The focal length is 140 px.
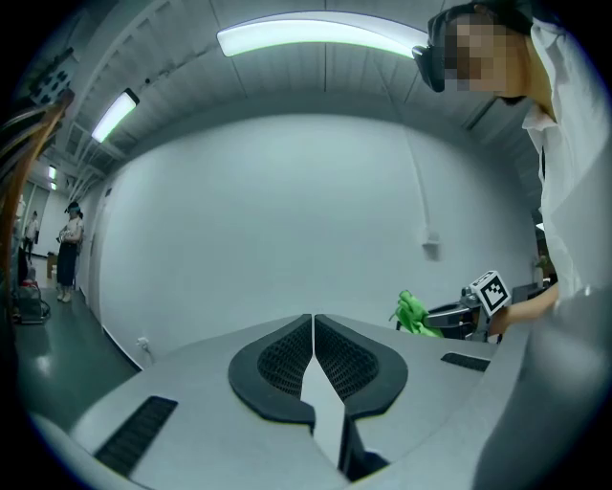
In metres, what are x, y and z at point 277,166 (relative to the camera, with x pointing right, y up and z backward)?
(-0.178, 0.430, -0.732)

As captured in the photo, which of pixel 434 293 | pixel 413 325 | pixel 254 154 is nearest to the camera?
pixel 413 325

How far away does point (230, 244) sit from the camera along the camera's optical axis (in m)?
0.662

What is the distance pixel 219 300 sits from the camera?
2.010 feet

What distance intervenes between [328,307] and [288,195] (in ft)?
1.830

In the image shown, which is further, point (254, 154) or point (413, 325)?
point (254, 154)

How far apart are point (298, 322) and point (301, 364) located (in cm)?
3.3

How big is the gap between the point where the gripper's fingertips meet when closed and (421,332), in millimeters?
299

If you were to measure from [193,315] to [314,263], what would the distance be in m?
0.702

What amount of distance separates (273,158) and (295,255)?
22.34 inches

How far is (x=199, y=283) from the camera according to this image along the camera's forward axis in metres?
0.632

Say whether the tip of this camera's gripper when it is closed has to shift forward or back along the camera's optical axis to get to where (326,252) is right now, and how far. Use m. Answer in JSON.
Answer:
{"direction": "forward", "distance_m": 0.525}

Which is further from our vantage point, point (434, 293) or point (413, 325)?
point (434, 293)

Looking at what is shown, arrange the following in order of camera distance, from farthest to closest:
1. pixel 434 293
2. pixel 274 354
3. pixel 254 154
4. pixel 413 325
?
pixel 254 154 > pixel 434 293 > pixel 413 325 > pixel 274 354

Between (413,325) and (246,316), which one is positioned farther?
(246,316)

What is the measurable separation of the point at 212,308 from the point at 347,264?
68.9 centimetres

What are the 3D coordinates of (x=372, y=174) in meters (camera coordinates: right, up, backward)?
(0.333, 0.370, -0.695)

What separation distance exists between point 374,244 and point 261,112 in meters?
1.219

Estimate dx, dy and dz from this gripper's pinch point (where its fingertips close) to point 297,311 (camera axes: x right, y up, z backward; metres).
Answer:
(-0.061, -0.240, -0.482)

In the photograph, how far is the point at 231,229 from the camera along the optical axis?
0.677m

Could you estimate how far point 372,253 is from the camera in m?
0.624

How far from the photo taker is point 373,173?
69.6cm

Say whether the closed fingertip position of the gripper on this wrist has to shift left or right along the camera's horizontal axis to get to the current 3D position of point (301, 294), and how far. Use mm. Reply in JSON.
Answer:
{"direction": "left", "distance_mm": 44}

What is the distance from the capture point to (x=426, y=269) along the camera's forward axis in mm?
594

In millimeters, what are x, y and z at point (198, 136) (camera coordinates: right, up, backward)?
(-918, 886, -847)

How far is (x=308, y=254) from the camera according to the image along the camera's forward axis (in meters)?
0.637

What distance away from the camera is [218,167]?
0.761 metres
